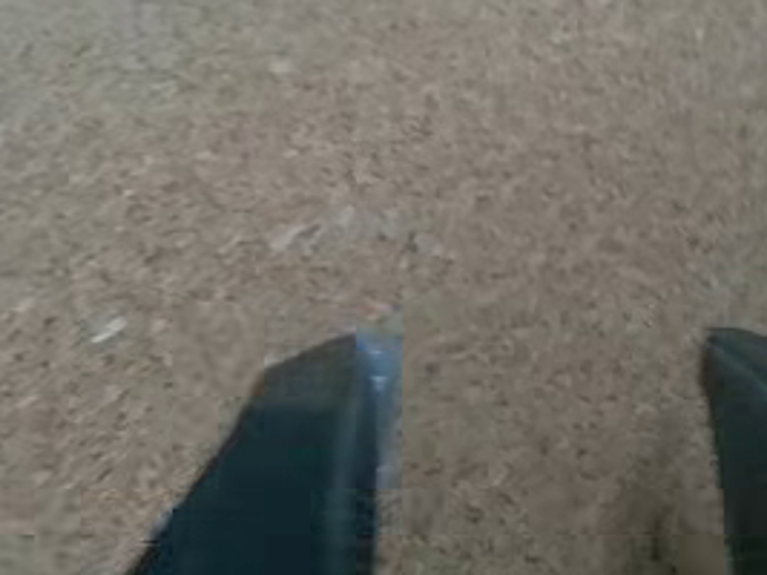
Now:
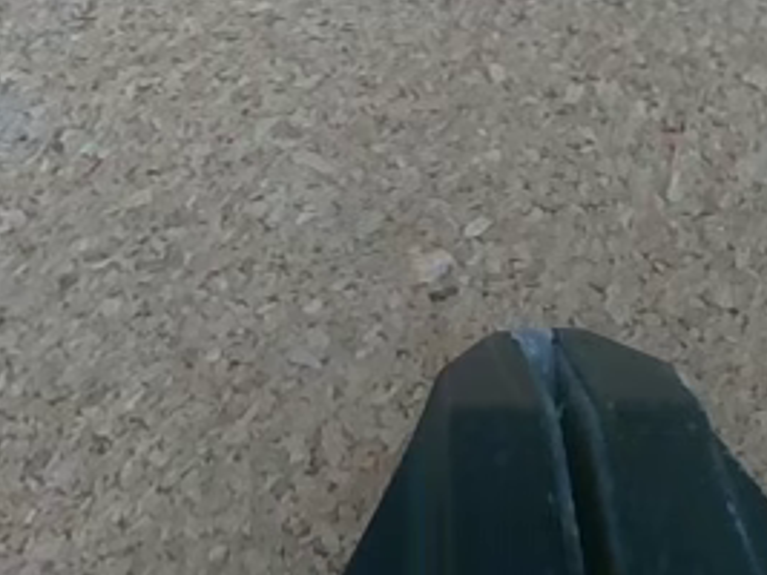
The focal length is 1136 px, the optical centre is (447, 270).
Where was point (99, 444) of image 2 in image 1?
[473, 514]
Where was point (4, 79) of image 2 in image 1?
[360, 182]
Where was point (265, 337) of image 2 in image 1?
[607, 432]
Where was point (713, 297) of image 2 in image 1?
out of view
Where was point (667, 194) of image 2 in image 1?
out of view
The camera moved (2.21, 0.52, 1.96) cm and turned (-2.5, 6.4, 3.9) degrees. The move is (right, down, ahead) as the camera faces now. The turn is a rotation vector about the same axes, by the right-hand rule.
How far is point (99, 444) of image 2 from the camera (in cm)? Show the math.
In image 1: (473, 514)
Lens distortion: small
Corrected for the turn = (473, 514) rotated by (2.5, -6.4, -3.9) degrees = (361, 465)
Shift in x = 361 − 99 = 262 px
Pixels from centre = 361 − 447 = -86 px
Depth = (focal length × move right − pixels from centre × move ahead) / shift = (1136 × 2.21 − (-86) × 1.96) / 262 = (2510.56 − (-168.56)) / 262 = 2679.12 / 262 = 10.2 cm
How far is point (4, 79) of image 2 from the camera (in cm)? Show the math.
In image 1: (360, 182)
Lens distortion: small
Corrected for the turn = (360, 182) rotated by (2.5, -6.4, -3.9) degrees = (222, 141)
Shift in x = 222 − 4 = 218 px
Pixels from centre = 222 − 447 = -225 px
Depth = (focal length × move right − pixels from centre × move ahead) / shift = (1136 × 2.21 − (-225) × 1.96) / 218 = (2510.56 − (-441)) / 218 = 2951.56 / 218 = 13.5 cm
